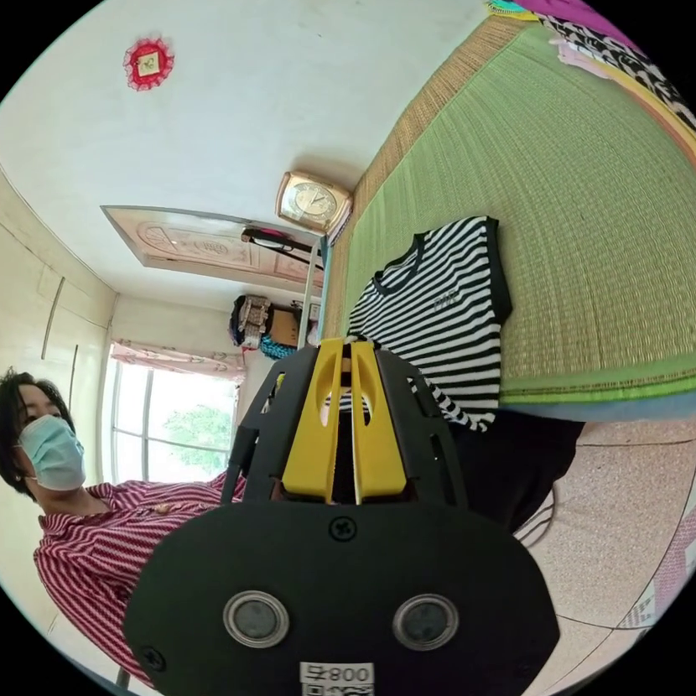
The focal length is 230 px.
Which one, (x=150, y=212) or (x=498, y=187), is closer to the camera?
(x=498, y=187)

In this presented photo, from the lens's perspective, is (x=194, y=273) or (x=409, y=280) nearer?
(x=409, y=280)

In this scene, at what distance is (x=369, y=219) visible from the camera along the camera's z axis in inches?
39.85

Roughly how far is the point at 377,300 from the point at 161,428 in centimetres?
456.8

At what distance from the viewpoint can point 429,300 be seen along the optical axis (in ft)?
1.75

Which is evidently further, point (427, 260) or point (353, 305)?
point (353, 305)

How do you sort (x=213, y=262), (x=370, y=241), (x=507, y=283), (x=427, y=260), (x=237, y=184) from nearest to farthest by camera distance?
(x=507, y=283)
(x=427, y=260)
(x=370, y=241)
(x=237, y=184)
(x=213, y=262)

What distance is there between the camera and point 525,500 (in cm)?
29.2

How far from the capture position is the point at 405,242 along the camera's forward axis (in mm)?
703

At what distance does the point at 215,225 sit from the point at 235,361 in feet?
8.17

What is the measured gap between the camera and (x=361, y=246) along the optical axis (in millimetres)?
1077

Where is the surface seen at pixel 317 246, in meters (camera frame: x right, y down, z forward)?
(-0.238, -0.797, 1.733)

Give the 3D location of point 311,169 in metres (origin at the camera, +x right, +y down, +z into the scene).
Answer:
(-0.214, -1.065, 1.159)

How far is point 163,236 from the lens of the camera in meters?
1.79

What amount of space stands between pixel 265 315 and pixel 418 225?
9.203ft

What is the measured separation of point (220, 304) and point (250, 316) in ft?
3.11

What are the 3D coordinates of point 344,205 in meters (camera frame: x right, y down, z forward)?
(-0.021, -0.894, 1.315)

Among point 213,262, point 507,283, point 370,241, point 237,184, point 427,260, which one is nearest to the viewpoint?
point 507,283

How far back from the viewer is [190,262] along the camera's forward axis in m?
2.45

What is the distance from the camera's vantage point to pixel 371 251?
961mm

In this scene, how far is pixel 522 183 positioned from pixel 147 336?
185.98 inches

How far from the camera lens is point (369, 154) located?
1.03 meters

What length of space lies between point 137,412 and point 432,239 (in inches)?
197.88
